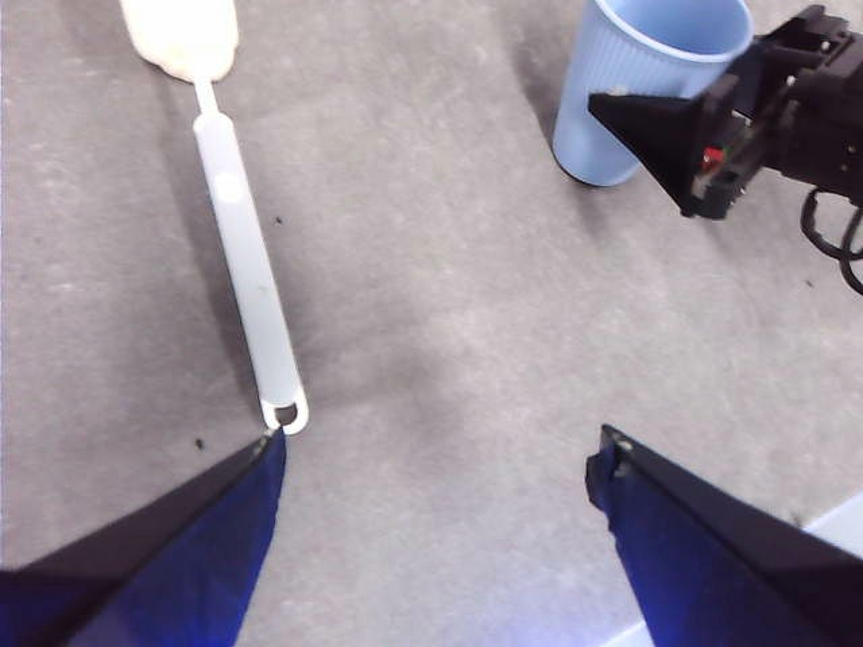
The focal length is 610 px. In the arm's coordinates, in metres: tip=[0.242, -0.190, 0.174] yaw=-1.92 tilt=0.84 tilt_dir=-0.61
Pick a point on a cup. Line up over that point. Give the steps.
Cup: at (619, 61)
Where the gripper would land: (344, 536)
Error right in the image ≈ 0.107 m
Error up in the image ≈ 0.211 m
Image right, in the arm's axes = (cos(yaw), sin(yaw)) = (cos(-1.92), sin(-1.92)) = (-0.342, -0.940)
Image up, in the arm's axes = (-sin(yaw), cos(yaw)) = (0.940, -0.342)
Move = error right × image right + error up × image up = 0.107 × (-0.342, -0.940) + 0.211 × (0.940, -0.342) = (0.162, -0.173) m
Goal = tip + move = (0.242, -0.190) + (0.162, -0.173) = (0.404, -0.363) m
Distance to move = √(0.162² + (-0.173)²) = 0.237 m
Lined up before the move (within 0.02 m)? 0.237 ≥ 0.02, so no
